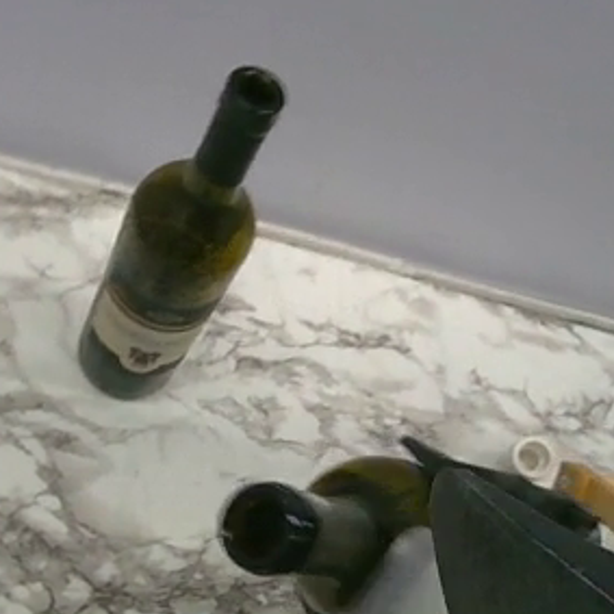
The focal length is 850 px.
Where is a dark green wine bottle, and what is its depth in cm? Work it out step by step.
Pixel: (183, 239)
Edge pixels: (129, 209), (246, 255)
Size in pixels = sqrt((246 - 129)^2 + (255 - 209)^2) = 126 px
True size: about 7.0 cm
Depth = focal length * true size / size in pixels = 850 * 7.0 / 126 = 47.2 cm
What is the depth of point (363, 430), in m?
0.69
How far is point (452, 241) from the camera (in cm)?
75.6
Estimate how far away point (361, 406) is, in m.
0.70
